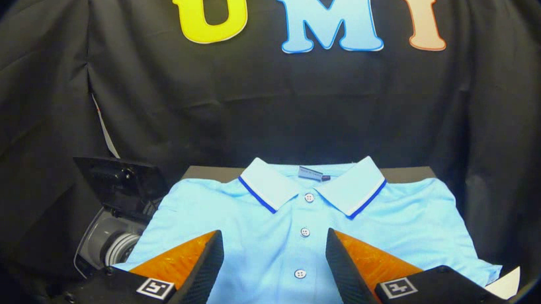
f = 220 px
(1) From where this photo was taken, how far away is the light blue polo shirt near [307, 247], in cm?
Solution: 17.3 centimetres, roughly.
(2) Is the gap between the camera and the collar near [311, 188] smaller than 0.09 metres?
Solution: no
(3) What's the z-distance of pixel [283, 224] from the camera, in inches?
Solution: About 7.7 inches.
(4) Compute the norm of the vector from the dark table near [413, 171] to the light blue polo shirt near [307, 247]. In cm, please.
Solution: Looks like 18.9 centimetres.
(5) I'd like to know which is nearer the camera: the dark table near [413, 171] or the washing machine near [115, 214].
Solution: The closer one is the dark table.
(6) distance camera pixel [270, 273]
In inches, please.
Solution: 6.3 inches.
